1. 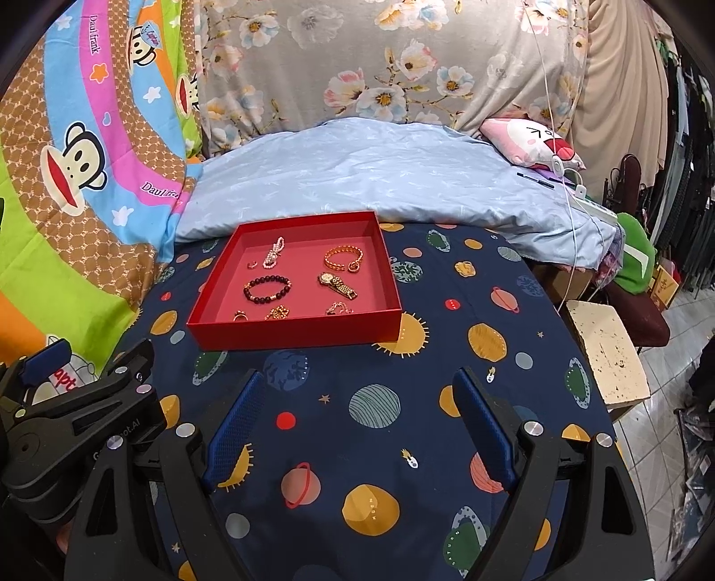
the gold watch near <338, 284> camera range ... 37.4 cm
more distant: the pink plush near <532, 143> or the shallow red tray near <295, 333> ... The pink plush
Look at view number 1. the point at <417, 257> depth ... 43.0 cm
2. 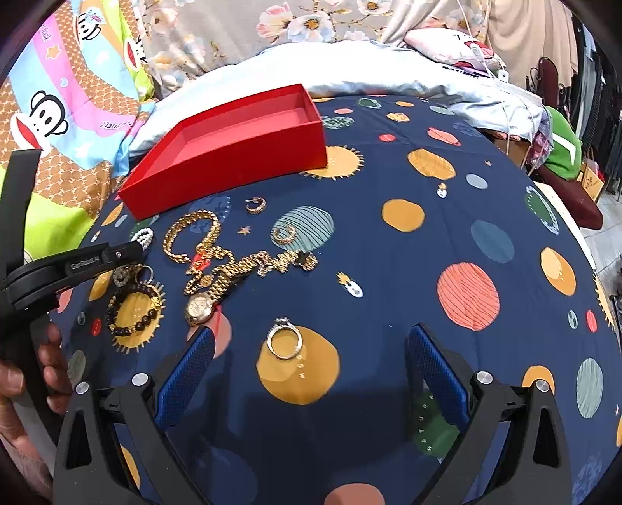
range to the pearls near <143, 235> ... 20.5 cm
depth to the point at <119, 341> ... 14.7 cm
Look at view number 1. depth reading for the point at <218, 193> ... 58.6 cm
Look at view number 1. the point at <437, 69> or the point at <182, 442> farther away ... The point at <437, 69>
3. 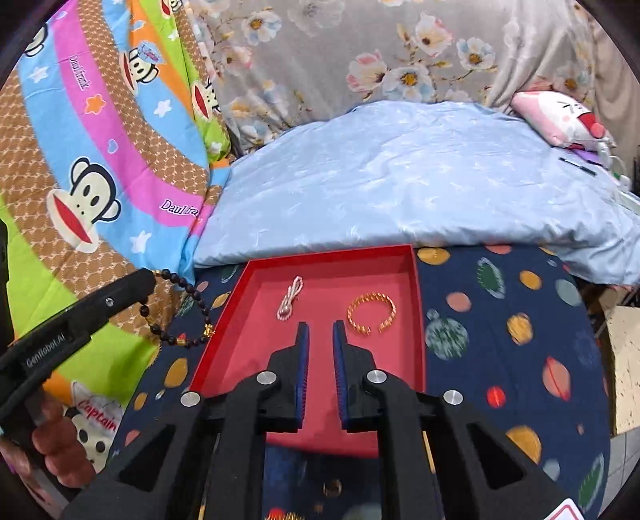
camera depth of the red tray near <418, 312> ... 23.0 cm
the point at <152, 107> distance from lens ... 51.5 cm
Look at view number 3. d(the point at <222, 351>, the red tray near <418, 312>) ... 24.0 cm
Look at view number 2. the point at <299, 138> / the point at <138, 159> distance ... 47.2 cm
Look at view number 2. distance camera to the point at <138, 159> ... 42.0 cm
